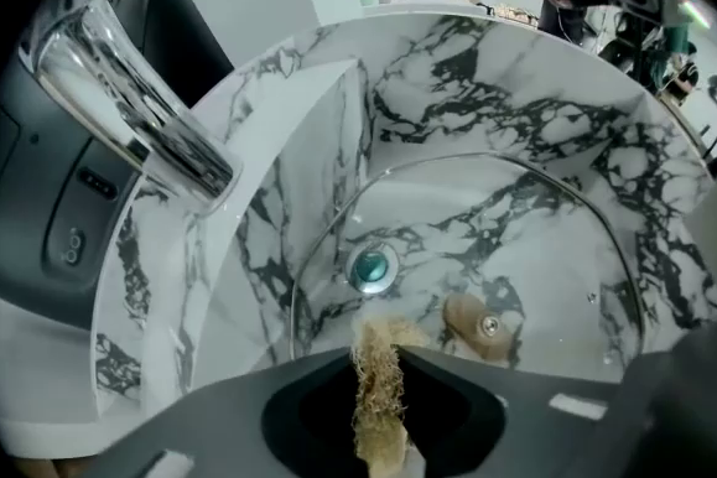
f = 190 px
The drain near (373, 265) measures 2 inches across.
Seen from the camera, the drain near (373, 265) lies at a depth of 8 inches.
